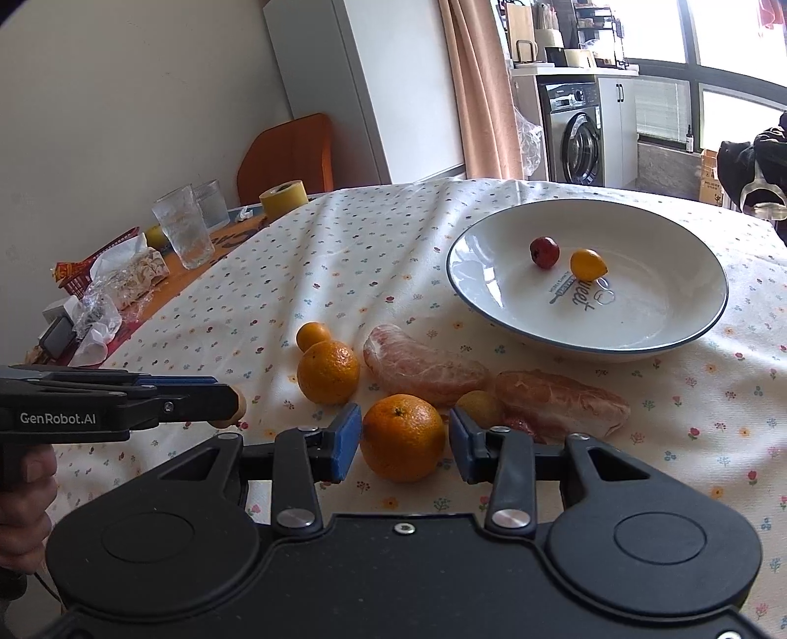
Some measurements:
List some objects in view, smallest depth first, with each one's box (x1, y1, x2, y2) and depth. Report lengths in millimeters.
1. peeled pomelo segment: [494, 369, 630, 443]; 163 mm
2. brown round fruit: [455, 390, 505, 430]; 173 mm
3. peeled pomelo segment: [363, 324, 490, 406]; 213 mm
4. white plate: [447, 200, 728, 361]; 222 mm
5. clear plastic bag: [74, 284, 122, 341]; 400 mm
6. clear drinking glass: [152, 184, 214, 269]; 470 mm
7. yellow tape roll: [260, 180, 308, 223]; 569 mm
8. clear drinking glass: [194, 179, 230, 232]; 644 mm
9. orange chair: [237, 114, 334, 205]; 1113 mm
10. pink curtain: [438, 0, 524, 179]; 1118 mm
11. clear plastic bag: [515, 107, 543, 176]; 1287 mm
12. washing machine: [539, 82, 604, 186]; 1444 mm

